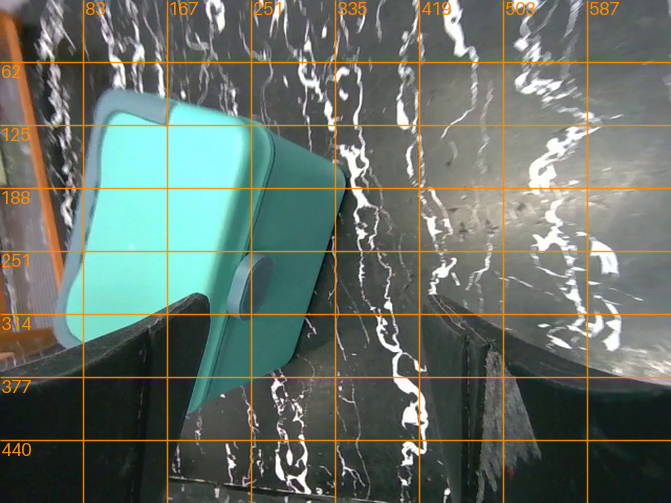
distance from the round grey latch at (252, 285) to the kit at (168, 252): 60 mm
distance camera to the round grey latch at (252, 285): 274 mm
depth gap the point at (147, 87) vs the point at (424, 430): 155 mm
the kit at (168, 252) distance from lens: 272 mm
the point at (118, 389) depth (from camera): 84 mm
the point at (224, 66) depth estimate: 451 mm
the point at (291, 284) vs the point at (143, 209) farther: the point at (291, 284)
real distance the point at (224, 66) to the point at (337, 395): 367 mm
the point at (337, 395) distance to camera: 388 mm
